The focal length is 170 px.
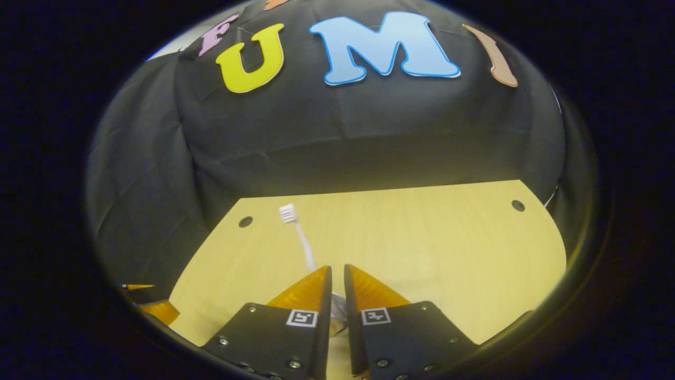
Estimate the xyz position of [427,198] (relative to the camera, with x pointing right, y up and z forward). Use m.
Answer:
(0.245, -0.011, 0.419)

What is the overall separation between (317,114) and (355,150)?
0.154 meters

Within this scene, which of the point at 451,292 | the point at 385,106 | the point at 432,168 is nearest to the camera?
the point at 451,292

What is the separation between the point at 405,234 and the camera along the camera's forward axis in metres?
0.329

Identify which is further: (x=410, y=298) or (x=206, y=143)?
(x=206, y=143)

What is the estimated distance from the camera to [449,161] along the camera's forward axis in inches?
15.82

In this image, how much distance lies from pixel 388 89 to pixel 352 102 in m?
0.102

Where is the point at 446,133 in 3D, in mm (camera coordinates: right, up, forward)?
(288, 183, 354)

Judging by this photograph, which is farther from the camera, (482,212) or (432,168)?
(432,168)

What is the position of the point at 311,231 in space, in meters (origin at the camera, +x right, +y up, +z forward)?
(-0.063, -0.099, 0.397)

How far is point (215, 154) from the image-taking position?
56.2 cm

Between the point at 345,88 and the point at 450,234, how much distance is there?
458 millimetres

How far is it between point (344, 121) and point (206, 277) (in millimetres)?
569

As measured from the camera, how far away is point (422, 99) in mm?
316

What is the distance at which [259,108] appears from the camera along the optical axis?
1.395 feet

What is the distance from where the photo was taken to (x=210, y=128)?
1.614 ft

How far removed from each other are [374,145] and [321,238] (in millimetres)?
299

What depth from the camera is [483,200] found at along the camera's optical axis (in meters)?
0.342

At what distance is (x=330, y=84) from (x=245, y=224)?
513mm

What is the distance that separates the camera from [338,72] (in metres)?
0.325

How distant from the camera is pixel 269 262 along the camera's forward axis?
1.046ft

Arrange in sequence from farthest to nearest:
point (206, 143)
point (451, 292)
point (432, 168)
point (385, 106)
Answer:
point (206, 143) > point (432, 168) > point (385, 106) > point (451, 292)

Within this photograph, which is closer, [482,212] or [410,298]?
[410,298]
